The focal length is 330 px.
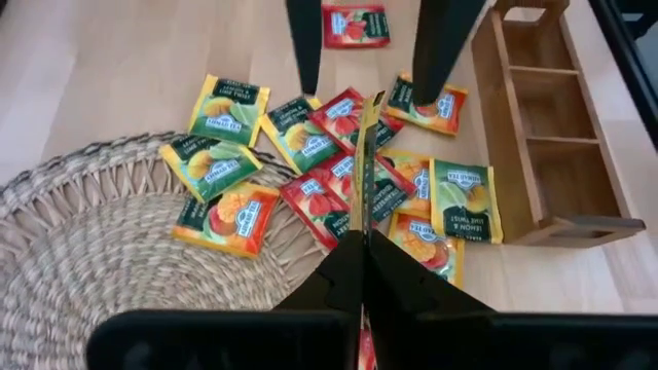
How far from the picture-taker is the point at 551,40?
0.348 meters

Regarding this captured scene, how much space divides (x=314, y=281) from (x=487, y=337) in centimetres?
3.8

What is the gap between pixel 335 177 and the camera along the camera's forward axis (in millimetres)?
301

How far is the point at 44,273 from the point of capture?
0.264 m

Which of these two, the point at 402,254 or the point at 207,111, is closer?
the point at 402,254

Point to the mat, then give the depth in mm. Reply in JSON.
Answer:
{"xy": [93, 256], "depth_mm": 270}

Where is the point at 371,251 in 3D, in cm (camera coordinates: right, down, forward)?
(1.0, 1.6, 8.8)

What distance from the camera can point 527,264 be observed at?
0.282 m

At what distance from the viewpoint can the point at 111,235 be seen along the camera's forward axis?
0.278 m

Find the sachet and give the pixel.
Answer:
(359,169)

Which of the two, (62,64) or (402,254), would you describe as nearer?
(402,254)

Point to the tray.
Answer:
[544, 134]

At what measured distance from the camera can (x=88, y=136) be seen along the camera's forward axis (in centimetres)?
32.1

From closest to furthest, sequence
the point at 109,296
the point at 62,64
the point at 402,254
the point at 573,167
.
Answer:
the point at 402,254 → the point at 109,296 → the point at 573,167 → the point at 62,64

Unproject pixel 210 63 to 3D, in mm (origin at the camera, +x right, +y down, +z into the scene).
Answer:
(-133, -139, 363)

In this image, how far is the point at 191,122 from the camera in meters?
0.322

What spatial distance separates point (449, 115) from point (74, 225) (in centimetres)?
36.0

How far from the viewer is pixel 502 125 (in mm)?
307

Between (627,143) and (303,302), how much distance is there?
0.421 metres

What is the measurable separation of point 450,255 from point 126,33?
1.376 feet
